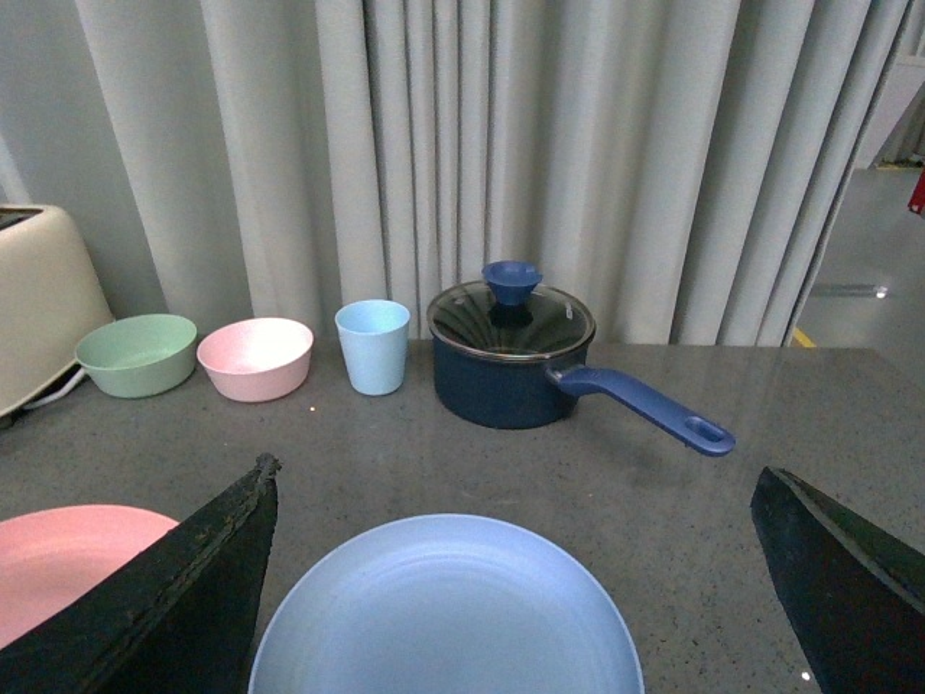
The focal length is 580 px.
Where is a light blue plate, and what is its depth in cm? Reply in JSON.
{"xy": [447, 616], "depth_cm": 38.6}
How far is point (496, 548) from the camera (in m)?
0.425
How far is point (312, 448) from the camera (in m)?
0.545
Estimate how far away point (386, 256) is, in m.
0.676
